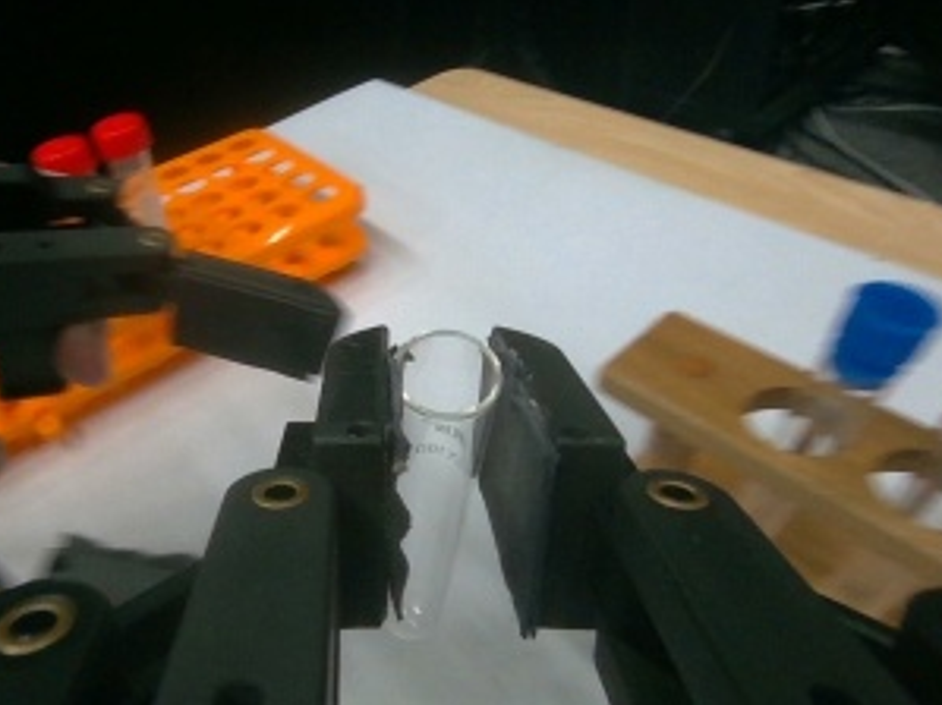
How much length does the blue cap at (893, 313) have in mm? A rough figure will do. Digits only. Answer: 22
